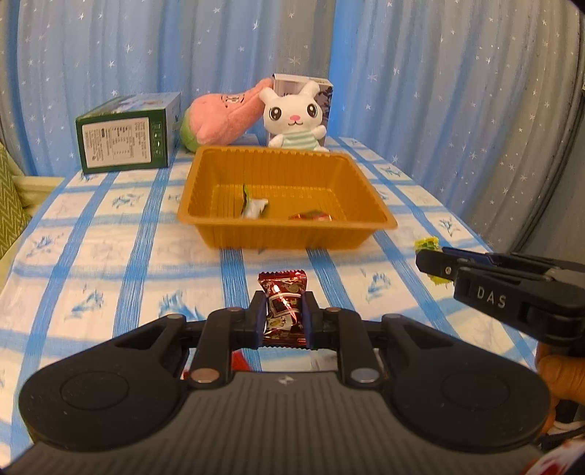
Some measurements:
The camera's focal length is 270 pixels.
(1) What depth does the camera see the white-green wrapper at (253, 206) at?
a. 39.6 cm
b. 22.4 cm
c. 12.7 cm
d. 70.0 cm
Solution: a.
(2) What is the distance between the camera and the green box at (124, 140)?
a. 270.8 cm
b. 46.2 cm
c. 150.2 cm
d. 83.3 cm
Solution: b.
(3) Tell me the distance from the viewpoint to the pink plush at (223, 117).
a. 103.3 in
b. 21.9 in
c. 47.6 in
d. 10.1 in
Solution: b.
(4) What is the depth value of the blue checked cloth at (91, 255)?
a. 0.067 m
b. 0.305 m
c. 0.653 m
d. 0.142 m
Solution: b.
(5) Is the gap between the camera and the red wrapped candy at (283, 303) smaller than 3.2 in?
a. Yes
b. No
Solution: b.
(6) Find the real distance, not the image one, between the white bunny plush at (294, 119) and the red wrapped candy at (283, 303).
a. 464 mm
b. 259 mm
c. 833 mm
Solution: a.
